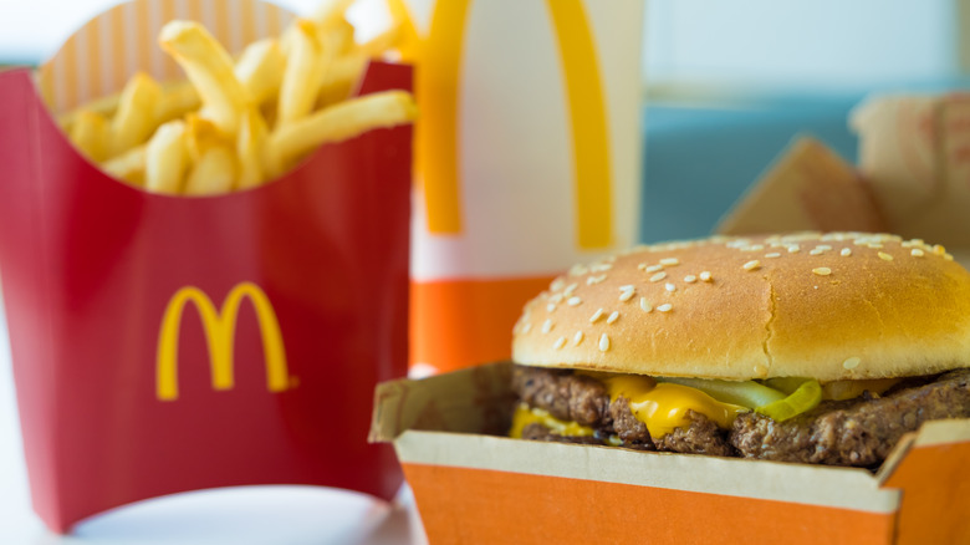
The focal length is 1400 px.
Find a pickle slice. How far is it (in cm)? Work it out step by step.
Location: (794, 402)
Edge pixels: (759, 413), (821, 388)
Apparent size = √((821 - 759)² + (413 - 388)²) = 67 px
True size ≈ 1.5 cm
Depth = focal length · true size / apparent size = 1400 · 1.5 / 67 = 31.3 cm
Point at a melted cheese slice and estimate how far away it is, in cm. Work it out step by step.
Location: (668, 403)
Edge pixels: (607, 391), (748, 411)
Apparent size = √((748 - 607)² + (411 - 391)²) = 142 px
True size ≈ 3.4 cm
Depth = focal length · true size / apparent size = 1400 · 3.4 / 142 = 33.5 cm
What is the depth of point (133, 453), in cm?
38.4
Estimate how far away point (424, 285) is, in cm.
47.8
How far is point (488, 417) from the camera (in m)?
0.404
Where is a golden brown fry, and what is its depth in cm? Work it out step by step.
Location: (338, 125)
Edge pixels: (266, 153), (413, 98)
Apparent size = √((413 - 266)² + (153 - 98)²) = 157 px
True size ≈ 4.4 cm
Depth = focal length · true size / apparent size = 1400 · 4.4 / 157 = 39.2 cm
